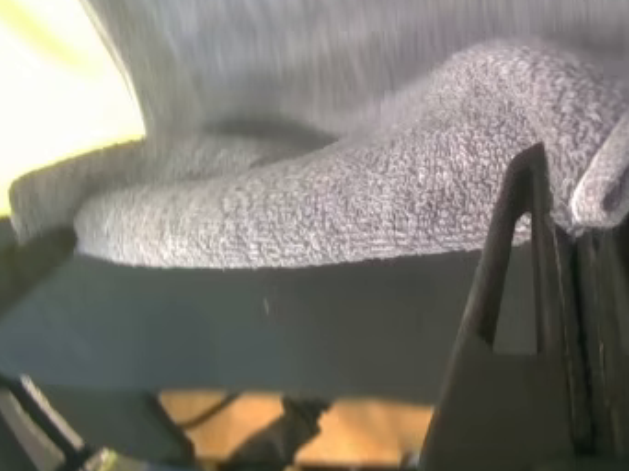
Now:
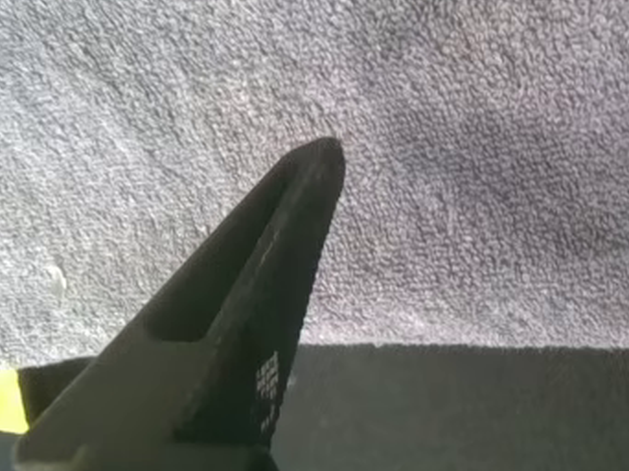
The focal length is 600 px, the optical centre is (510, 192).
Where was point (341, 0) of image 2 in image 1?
out of view
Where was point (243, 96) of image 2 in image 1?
out of view
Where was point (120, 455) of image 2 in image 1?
on the gripper
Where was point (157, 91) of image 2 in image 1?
out of view
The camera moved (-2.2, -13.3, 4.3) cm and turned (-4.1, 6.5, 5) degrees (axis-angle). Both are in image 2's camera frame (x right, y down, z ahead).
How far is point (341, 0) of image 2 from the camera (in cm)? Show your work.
Match in image 1: out of view, so can't triangulate
Estimated depth ≈ 12.9 cm
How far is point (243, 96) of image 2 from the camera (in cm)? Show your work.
Match in image 1: out of view, so can't triangulate
Estimated depth ≈ 15.0 cm
